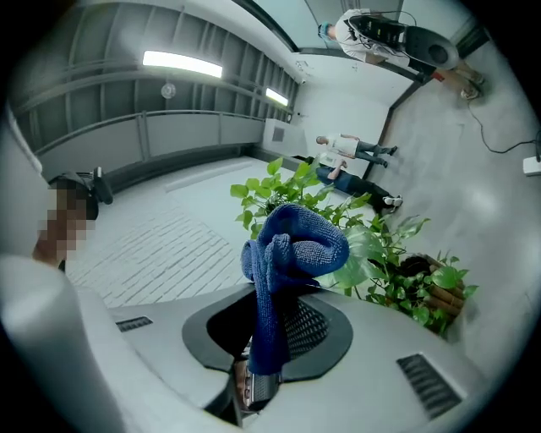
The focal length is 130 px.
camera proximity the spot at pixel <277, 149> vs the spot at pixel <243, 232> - the spot at pixel <243, 232>
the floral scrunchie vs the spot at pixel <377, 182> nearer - not in frame
